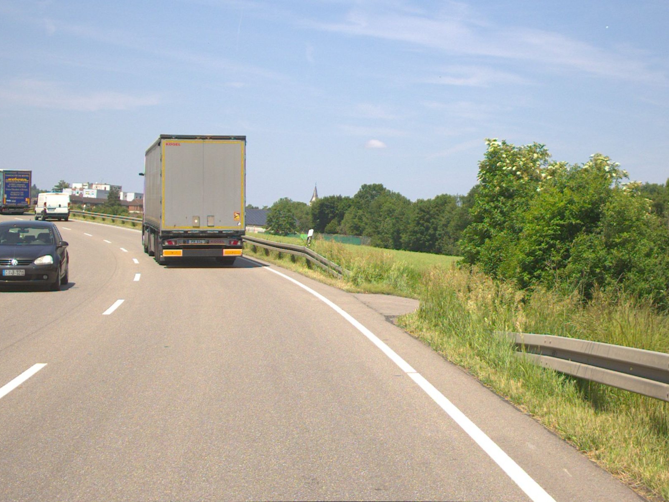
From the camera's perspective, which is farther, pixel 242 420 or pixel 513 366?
pixel 513 366

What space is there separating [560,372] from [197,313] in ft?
38.2

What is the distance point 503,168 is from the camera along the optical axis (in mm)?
36385

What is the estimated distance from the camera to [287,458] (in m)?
9.37

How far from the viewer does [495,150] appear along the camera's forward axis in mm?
36029

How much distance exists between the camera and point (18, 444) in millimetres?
9942

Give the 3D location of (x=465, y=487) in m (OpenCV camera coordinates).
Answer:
(0.75, 1.35, 8.25)

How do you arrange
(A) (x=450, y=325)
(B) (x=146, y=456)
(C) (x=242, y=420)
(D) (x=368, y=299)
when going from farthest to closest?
(D) (x=368, y=299)
(A) (x=450, y=325)
(C) (x=242, y=420)
(B) (x=146, y=456)

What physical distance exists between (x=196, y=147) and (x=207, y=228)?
93.0 inches

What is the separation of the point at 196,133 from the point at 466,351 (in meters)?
26.8

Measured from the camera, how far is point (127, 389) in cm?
1303

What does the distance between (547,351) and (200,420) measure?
10.5 ft

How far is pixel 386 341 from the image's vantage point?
18006mm

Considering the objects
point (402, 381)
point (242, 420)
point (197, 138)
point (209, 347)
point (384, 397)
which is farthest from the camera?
point (197, 138)

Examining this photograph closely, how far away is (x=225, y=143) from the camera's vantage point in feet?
138

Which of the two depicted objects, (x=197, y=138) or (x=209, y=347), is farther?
(x=197, y=138)

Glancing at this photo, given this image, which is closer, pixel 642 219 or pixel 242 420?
pixel 242 420

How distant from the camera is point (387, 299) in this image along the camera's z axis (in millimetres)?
26960

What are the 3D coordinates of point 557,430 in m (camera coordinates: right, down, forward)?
(1.66, 1.33, 10.66)

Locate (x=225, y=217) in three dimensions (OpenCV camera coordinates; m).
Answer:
(-3.20, -0.98, 42.11)

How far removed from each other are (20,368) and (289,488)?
7.22 m

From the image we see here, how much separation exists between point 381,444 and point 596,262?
2013cm

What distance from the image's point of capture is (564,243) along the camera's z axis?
101ft
